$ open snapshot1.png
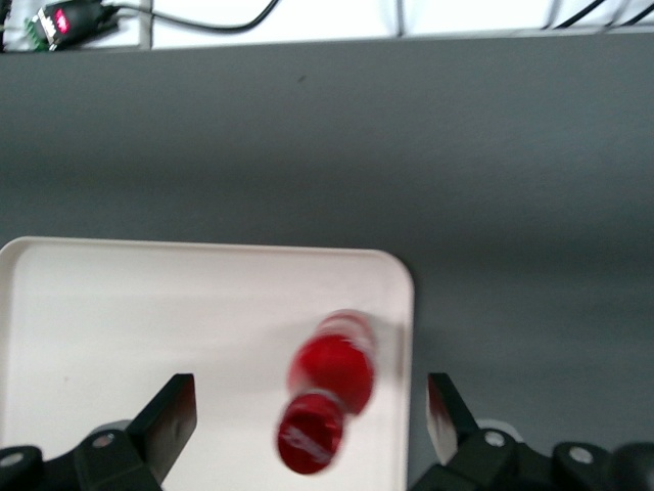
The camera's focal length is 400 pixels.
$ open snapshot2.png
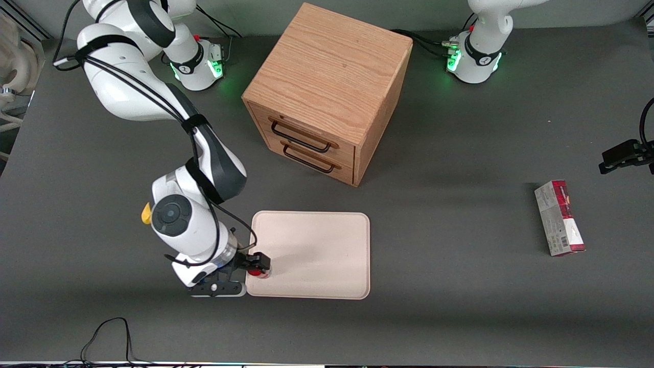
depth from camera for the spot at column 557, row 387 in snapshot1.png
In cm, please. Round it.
~33 cm
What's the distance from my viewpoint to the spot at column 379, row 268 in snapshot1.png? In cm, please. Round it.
~34 cm
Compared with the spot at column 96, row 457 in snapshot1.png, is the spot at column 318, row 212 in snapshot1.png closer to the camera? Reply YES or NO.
NO
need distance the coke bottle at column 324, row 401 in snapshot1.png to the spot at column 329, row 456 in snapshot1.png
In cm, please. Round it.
~2 cm
